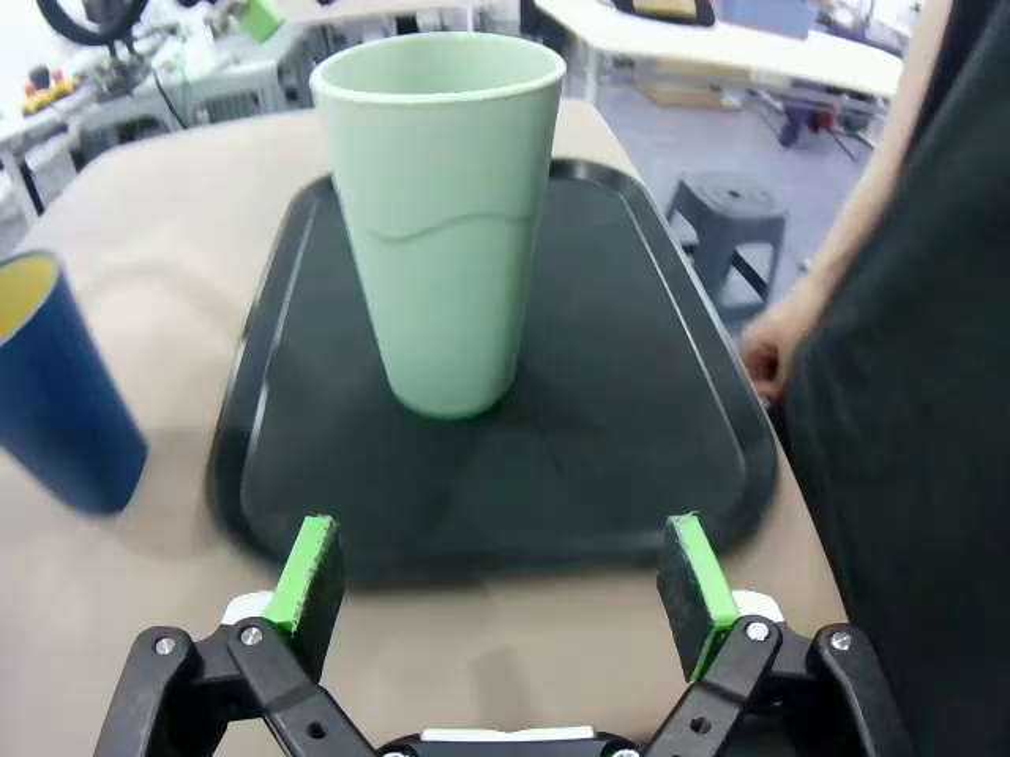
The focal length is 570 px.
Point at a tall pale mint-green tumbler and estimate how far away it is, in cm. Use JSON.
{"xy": [439, 218], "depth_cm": 18.2}
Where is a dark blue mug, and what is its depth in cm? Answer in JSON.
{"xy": [56, 402], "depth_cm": 17.8}
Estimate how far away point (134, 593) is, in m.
0.207
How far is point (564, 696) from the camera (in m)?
0.194
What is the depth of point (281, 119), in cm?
54.9
